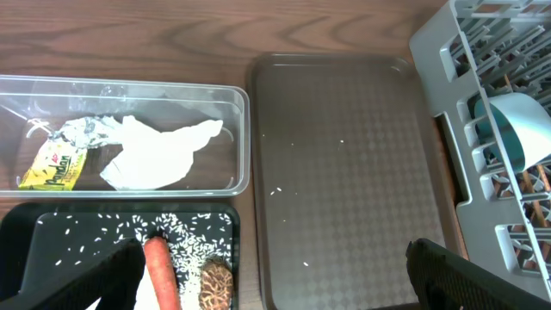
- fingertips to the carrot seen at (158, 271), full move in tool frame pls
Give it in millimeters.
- 142 mm left / 200 mm down / 167 mm forward
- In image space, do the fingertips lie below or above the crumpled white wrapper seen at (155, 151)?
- below
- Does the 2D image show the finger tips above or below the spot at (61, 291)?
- above
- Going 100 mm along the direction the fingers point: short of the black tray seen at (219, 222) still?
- yes
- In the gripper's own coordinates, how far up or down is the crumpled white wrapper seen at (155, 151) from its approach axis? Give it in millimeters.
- 90 mm down
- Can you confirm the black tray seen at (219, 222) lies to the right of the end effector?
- no
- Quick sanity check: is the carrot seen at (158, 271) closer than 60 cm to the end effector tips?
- yes
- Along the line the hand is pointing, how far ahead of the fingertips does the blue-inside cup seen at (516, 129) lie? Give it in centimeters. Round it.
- 26 cm
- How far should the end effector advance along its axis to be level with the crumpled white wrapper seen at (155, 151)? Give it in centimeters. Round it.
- 27 cm
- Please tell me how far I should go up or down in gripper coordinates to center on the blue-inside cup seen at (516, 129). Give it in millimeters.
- 55 mm down
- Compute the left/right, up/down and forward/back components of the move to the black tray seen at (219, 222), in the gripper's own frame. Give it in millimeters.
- 80 mm left / 180 mm down / 234 mm forward
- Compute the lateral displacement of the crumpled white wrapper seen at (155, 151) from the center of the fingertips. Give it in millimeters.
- 166 mm left
